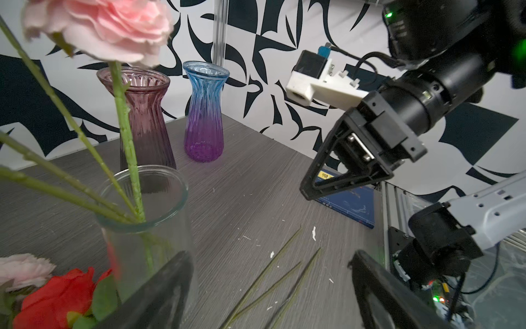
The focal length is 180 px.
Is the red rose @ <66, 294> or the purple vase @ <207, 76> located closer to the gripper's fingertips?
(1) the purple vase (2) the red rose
2
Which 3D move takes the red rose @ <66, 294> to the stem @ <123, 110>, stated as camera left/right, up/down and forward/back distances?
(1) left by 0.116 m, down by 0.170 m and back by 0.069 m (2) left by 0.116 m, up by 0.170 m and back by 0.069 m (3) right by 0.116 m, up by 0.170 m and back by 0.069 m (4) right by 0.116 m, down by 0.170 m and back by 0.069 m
3
